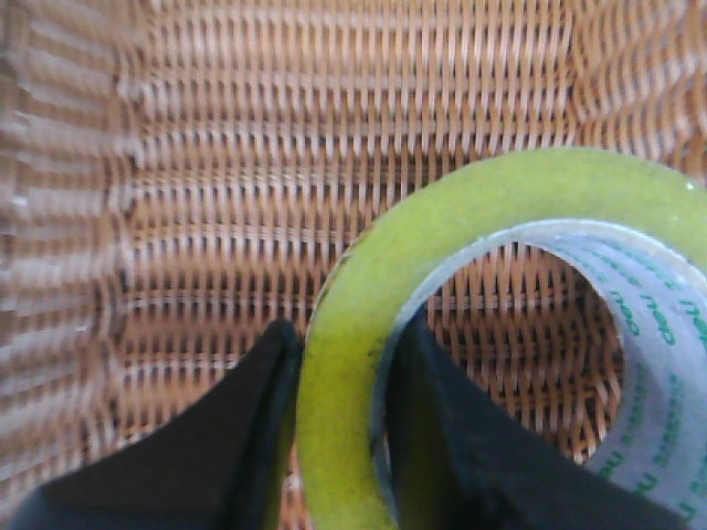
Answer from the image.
> Pixel x=599, y=330 — depth (centimeters)?
19.7
> I need to know which is nearer the camera, the tape at x=485, y=221 or pixel x=517, y=470.
pixel x=517, y=470
> please estimate depth for the basket floor at x=276, y=165
Report lengths in centimeters.
20.9
> Tell me the distance between the basket floor at x=276, y=165 and pixel x=357, y=478. Report lengths in centimeters.
13.0
> Order pixel x=356, y=25 and pixel x=357, y=478 by distance to the camera: which is closest?
pixel x=357, y=478
> If you measured from the camera, how much farther would pixel x=238, y=74 be than pixel x=461, y=398 (centimeters)?
12.9
> Work out how far pixel x=74, y=345 is from the camera's viewpoint. Report lengths in centimeters.
17.8
